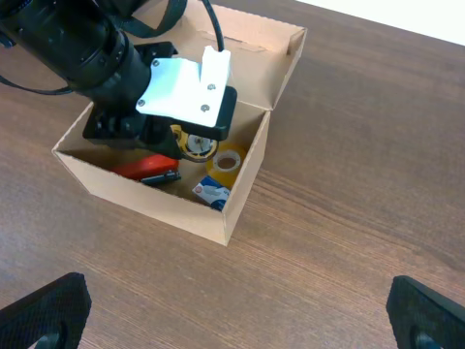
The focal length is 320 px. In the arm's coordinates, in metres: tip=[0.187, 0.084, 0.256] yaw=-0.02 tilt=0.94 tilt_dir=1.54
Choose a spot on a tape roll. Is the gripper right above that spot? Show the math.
Tape roll: at (224, 166)
Going straight down, the gripper lands at: (235, 332)
Error right in the picture ≈ -0.018 m
Error up in the picture ≈ 0.195 m
Picture right, in the arm's axes = (cos(yaw), sin(yaw)) = (cos(-0.02), sin(-0.02)) = (1.000, -0.020)
Picture up, in the arm's axes = (-sin(yaw), cos(yaw)) = (0.020, 1.000)
Move = error right × picture right + error up × picture up = -0.018 × (1.000, -0.020) + 0.195 × (0.020, 1.000) = (-0.014, 0.195) m
Target = tip + move = (0.187, 0.084) + (-0.014, 0.195) = (0.173, 0.279) m
Distance to move = √((-0.014)² + 0.195²) = 0.196 m
Lined up (within 0.02 m)? 0.196 ≥ 0.02, so no
